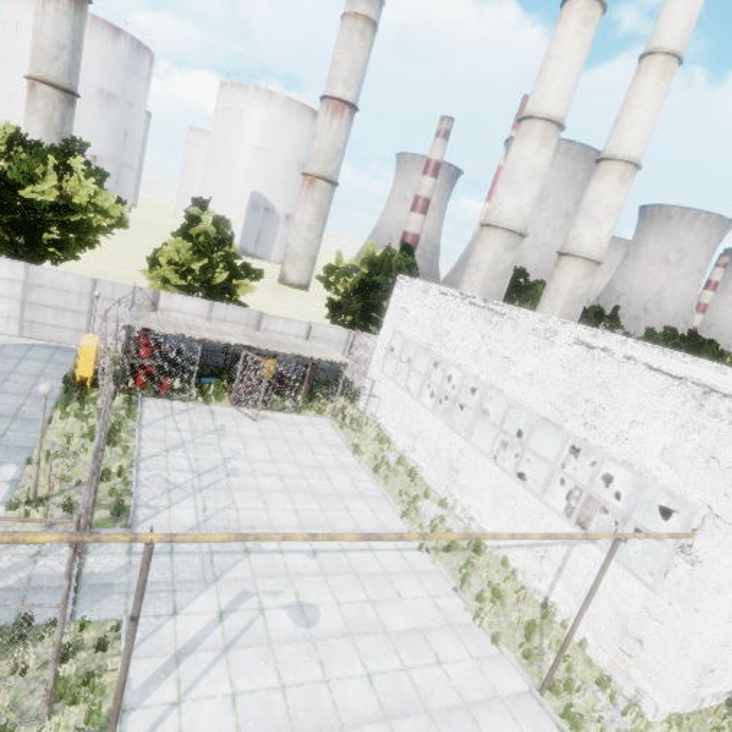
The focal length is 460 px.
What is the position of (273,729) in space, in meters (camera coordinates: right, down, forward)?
(-1.73, 6.72, 8.44)

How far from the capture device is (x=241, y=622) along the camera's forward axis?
10.4 m

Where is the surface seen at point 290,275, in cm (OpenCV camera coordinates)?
(-1202, -1435, 7230)

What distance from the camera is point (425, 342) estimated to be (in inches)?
873

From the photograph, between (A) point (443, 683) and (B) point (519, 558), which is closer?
(A) point (443, 683)

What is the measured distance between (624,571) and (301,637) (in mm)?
8600

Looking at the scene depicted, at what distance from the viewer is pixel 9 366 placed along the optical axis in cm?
1882

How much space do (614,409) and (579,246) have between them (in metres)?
21.2

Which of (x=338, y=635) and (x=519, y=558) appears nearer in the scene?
(x=338, y=635)

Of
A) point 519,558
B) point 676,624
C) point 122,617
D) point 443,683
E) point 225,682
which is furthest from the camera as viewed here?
point 519,558

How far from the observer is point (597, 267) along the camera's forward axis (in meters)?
31.8

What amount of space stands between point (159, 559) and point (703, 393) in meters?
14.0

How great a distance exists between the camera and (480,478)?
17688mm

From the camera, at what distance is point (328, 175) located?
69.1m

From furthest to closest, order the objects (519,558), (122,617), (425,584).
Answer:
1. (519,558)
2. (425,584)
3. (122,617)

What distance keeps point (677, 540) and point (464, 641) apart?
229 inches

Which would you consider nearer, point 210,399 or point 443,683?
point 443,683

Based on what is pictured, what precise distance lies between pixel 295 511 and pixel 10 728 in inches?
357

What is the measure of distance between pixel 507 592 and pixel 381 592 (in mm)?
4374

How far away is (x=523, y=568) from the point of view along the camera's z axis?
15396mm

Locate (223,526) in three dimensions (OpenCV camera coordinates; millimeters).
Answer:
(-4244, 4725, 13386)

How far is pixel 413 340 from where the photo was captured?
75.7 feet

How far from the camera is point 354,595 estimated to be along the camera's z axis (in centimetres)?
1241
